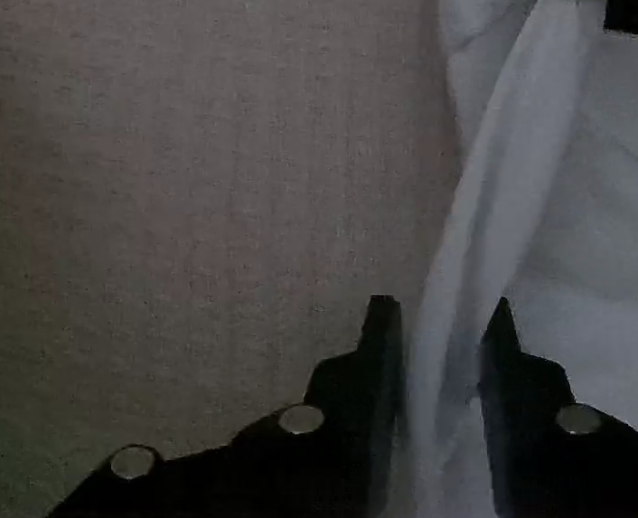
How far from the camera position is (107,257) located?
112 millimetres

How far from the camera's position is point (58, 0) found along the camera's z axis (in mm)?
117

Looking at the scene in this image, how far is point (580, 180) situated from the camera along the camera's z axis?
0.154 m

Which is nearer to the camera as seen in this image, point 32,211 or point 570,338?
point 32,211

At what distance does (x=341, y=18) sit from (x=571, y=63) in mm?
62

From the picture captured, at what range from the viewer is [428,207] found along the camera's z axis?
0.134m

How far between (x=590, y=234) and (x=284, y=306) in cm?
10.0

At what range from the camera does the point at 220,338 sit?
115 millimetres

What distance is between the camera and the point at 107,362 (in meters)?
0.112

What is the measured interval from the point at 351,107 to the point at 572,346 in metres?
0.098

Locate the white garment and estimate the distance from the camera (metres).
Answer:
[625,273], 0.162 metres

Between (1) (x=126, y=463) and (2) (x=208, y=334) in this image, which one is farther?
(2) (x=208, y=334)

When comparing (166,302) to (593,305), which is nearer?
(166,302)

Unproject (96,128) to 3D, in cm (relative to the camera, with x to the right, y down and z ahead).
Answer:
(-5.1, -2.6, 11.5)

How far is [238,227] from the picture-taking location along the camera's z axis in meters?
0.120

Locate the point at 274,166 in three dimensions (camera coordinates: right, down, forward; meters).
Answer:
(-0.010, -0.020, 0.125)

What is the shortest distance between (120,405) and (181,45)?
83 millimetres

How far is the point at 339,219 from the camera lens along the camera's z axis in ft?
0.414
